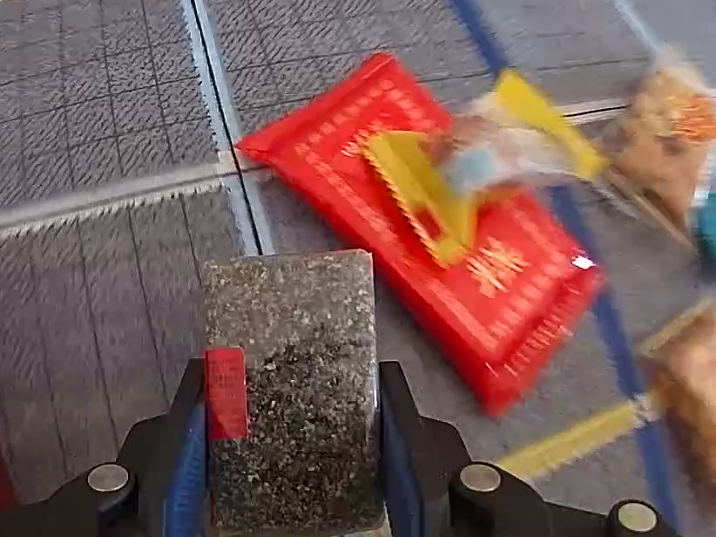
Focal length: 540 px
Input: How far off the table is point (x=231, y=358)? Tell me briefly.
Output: Measured up from the table, point (x=231, y=358) is at 39 mm.
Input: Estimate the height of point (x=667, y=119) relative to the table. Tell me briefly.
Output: Relative to the table, the height of point (x=667, y=119) is 19 mm.
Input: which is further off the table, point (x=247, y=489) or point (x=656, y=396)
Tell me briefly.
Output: Of point (x=247, y=489) and point (x=656, y=396), point (x=247, y=489) is higher.
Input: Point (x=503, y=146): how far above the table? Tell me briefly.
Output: Point (x=503, y=146) is 36 mm above the table.
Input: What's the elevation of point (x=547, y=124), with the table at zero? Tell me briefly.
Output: Point (x=547, y=124) is 31 mm above the table.
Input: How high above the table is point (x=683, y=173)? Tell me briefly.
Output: Relative to the table, the height of point (x=683, y=173) is 17 mm.
